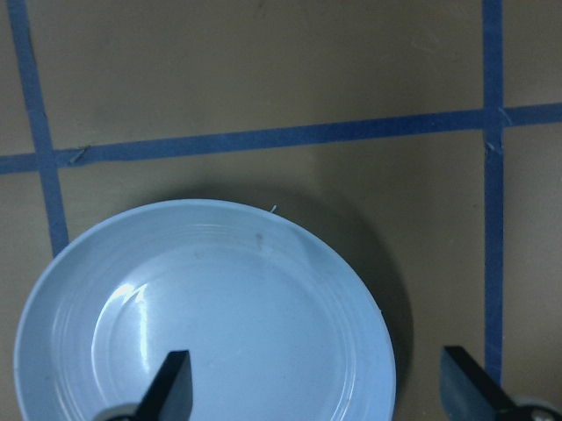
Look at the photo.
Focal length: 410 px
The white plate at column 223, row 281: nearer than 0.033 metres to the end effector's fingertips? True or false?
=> false
